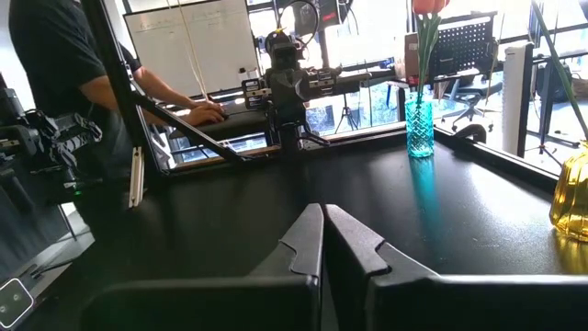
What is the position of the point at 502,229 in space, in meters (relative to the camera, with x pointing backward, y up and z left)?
(-0.374, -0.080, -0.255)

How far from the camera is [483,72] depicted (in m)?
2.34

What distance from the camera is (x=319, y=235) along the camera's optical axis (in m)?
0.08

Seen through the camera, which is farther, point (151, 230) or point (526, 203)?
point (151, 230)

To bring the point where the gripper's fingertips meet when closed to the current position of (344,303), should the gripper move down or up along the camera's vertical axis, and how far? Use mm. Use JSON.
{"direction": "down", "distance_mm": 18}

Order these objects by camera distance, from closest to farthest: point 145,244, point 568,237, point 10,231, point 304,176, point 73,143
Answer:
point 568,237 < point 145,244 < point 304,176 < point 73,143 < point 10,231

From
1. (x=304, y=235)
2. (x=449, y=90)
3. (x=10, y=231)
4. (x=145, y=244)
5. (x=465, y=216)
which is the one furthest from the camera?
(x=449, y=90)

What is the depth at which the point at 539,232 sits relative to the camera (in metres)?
0.36

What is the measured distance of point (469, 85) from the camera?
3.51 m

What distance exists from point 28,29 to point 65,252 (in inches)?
82.34

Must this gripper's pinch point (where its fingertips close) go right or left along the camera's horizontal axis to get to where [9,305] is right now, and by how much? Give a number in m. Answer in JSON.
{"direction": "left", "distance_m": 0.350}

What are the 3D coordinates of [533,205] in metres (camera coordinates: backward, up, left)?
(-0.412, -0.055, -0.324)

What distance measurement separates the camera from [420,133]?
2.091 feet

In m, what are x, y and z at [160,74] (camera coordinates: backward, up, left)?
(-3.168, 0.978, 1.492)

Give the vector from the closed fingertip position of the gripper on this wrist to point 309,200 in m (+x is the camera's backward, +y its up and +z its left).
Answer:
(-0.433, -0.045, -0.006)

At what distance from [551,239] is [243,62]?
129.50 inches

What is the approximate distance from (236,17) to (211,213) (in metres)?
3.10

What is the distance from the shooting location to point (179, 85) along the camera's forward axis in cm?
323.2

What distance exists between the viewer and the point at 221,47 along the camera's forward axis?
10.435 ft

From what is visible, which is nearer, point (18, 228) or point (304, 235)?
point (304, 235)

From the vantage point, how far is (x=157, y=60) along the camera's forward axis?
10.249 feet

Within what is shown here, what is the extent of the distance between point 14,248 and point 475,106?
4465 millimetres

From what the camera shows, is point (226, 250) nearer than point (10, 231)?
Yes

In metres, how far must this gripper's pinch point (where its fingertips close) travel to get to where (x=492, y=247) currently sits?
0.33

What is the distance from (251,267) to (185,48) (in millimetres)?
3270

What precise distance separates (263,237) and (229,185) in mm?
264

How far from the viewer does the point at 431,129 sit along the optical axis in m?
0.64
